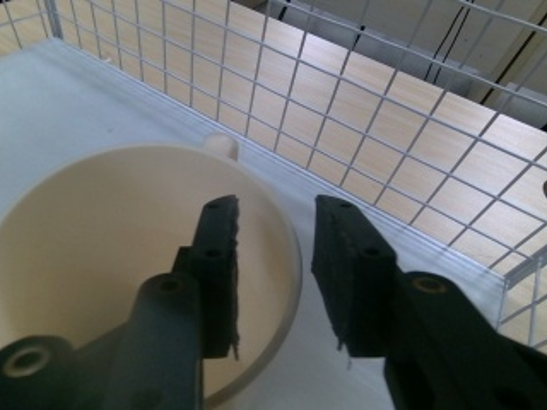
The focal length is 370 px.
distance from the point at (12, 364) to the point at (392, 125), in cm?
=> Somewhere around 33.2 centimetres.
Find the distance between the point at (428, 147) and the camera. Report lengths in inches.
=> Its depth is about 12.7 inches.
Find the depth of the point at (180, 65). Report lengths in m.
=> It's roughly 0.342 metres from the lens.
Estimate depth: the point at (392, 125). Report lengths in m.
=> Depth: 0.336 metres.
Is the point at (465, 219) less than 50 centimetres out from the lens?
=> yes
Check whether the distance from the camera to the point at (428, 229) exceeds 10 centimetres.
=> yes
